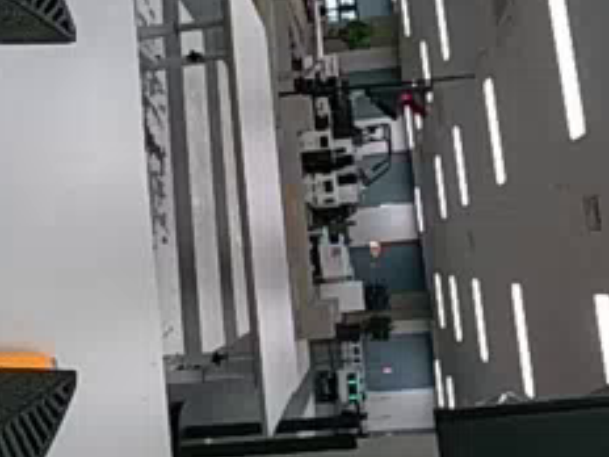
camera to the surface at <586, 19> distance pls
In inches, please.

It's 156.8 in away.

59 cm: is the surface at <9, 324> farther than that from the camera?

no

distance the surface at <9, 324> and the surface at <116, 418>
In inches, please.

roughly 7.9 in

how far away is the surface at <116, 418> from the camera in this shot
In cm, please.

Looks like 56.5 cm.

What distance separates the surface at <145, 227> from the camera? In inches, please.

Its depth is about 26.8 in.

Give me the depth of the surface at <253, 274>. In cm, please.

133.7 cm, roughly.

